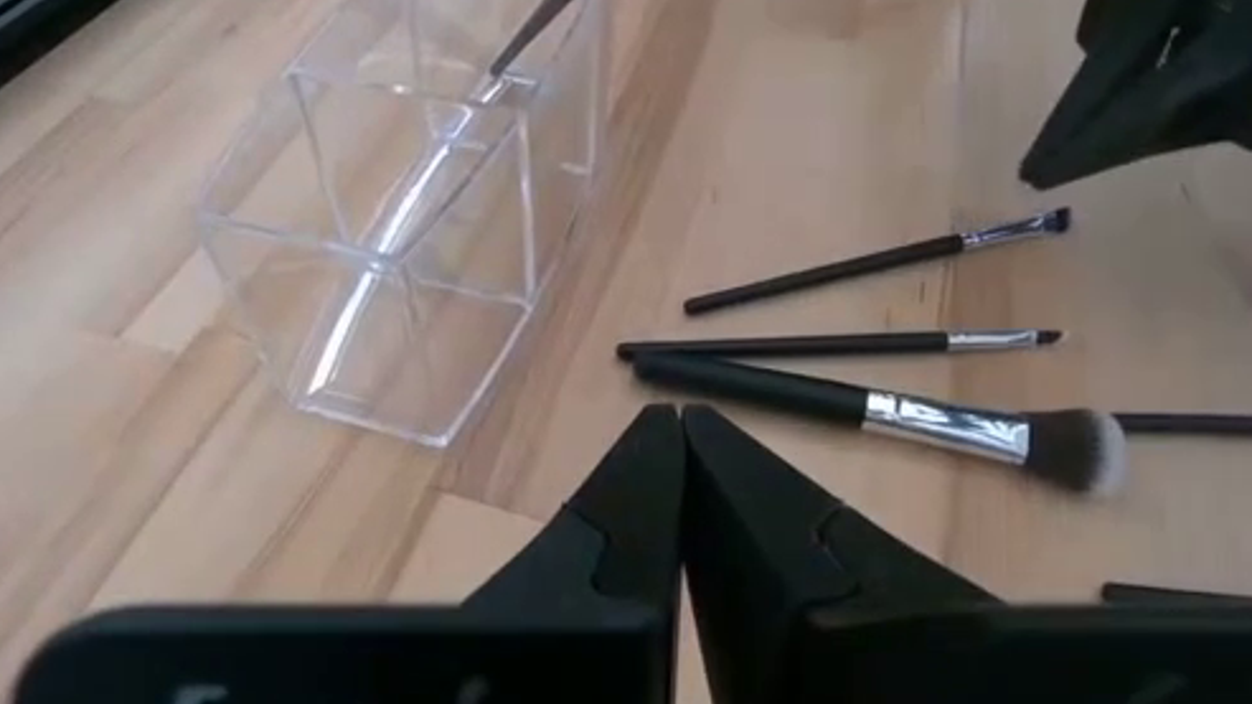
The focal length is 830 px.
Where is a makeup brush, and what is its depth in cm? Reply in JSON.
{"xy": [1062, 446], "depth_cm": 22.6}
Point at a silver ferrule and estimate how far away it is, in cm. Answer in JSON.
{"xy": [984, 433], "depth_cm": 23.0}
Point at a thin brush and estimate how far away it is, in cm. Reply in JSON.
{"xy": [976, 339], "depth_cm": 26.0}
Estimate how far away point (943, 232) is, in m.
0.29
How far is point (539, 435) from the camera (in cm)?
23.4
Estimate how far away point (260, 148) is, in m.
0.31
